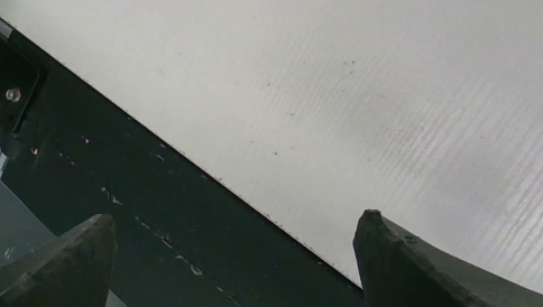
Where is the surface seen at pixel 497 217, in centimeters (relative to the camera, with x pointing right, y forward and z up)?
(13.0, 28.8, -3.8)

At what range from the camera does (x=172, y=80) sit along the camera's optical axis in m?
0.373

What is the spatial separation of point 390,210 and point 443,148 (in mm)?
49

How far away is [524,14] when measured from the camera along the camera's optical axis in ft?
0.941

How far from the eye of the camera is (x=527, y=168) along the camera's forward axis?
28.3 cm

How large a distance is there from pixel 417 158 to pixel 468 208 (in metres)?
0.041

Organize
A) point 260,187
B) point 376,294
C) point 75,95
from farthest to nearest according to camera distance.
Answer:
point 75,95
point 260,187
point 376,294

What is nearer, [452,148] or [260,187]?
[452,148]

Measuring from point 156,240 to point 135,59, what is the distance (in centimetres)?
14.6

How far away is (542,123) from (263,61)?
17.8cm

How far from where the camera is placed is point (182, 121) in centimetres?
36.9

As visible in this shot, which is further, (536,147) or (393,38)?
(393,38)

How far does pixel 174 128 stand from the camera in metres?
0.371

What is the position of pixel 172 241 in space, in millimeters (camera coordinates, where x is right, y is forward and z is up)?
(-77, 368, -68)

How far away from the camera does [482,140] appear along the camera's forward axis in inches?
11.50

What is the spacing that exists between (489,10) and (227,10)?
174 mm

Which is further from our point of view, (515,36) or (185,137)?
(185,137)

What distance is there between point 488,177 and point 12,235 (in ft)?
1.311

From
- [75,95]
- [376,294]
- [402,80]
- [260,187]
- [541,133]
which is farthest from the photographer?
[75,95]

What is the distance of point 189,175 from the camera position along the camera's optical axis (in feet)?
1.197

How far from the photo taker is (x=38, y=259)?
0.329 ft

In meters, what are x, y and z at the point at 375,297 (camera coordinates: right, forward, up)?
(0.028, 0.132, -0.039)

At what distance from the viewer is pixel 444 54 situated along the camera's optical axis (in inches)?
11.87
